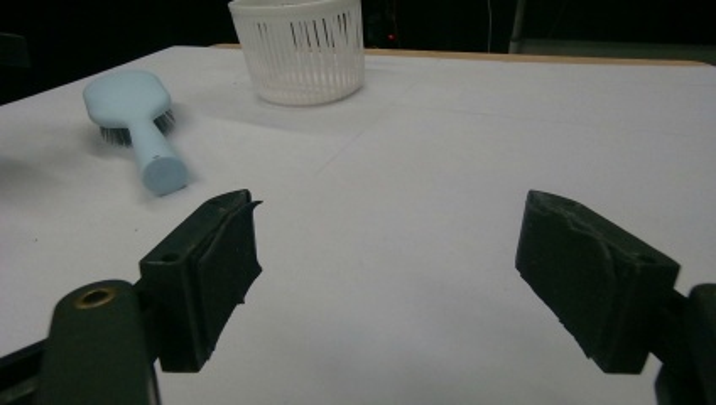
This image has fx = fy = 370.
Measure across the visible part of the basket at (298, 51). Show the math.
Physical span ≈ 11.9 cm
Edges: (244, 53), (363, 53)
Span in pixels = 363 - 244 = 119 px
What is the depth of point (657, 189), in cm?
21.6
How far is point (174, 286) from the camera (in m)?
0.065
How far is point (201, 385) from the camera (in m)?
0.148
